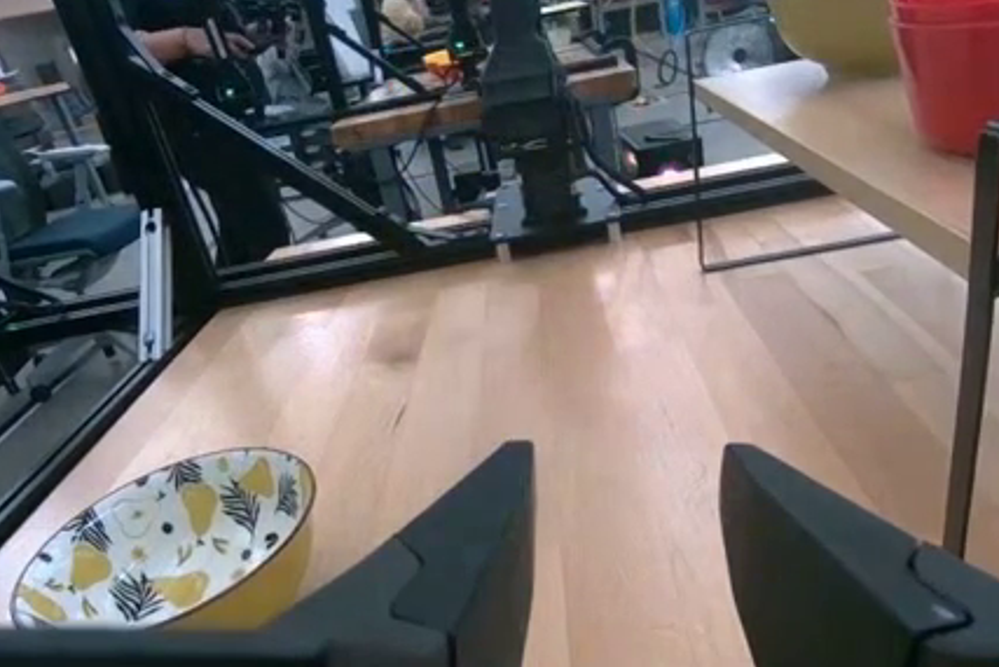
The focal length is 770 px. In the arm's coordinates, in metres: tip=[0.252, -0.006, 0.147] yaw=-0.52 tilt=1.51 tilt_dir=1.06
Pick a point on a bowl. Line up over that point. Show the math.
Bowl: at (178, 555)
Spot straight below the gripper: below the image
Error right in the image: about -0.218 m
Error up in the image: about 0.204 m
Image right, in the arm's axes = (cos(yaw), sin(yaw)) = (cos(-0.52), sin(-0.52)) = (0.868, -0.497)
Image up, in the arm's axes = (-sin(yaw), cos(yaw)) = (0.497, 0.868)
Move = error right * image right + error up * image up = -0.218 * (0.868, -0.497) + 0.204 * (0.497, 0.868) = (-0.088, 0.285) m
Goal = tip + move = (0.252, -0.006) + (-0.088, 0.285) = (0.164, 0.279) m
Distance to move = sqrt((-0.088)^2 + 0.285^2) = 0.298 m
Lined up before moving (within 0.02 m)? 0.298 >= 0.02, so no
